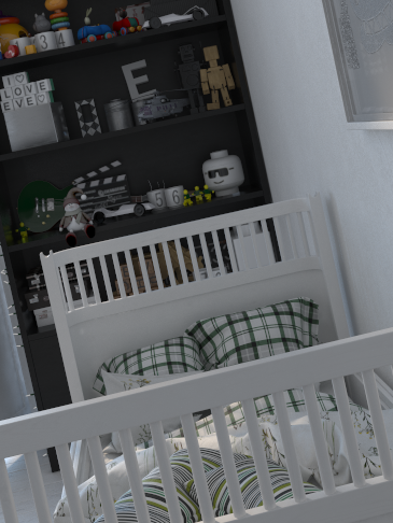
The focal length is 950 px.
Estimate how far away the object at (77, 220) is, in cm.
317.4
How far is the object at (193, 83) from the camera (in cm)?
340.5
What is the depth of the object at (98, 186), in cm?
344.5
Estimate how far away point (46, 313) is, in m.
3.333
